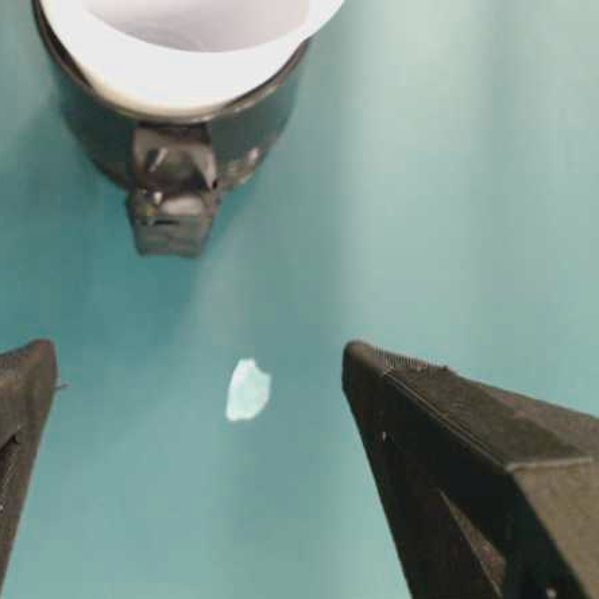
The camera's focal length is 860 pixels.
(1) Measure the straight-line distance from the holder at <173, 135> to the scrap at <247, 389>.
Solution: Estimated: 0.085 meters.
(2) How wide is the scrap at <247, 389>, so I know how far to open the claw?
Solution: roughly 0.013 meters
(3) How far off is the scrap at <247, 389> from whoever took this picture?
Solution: Close to 0.259 meters.
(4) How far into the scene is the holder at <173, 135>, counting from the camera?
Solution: 0.209 meters from the camera.
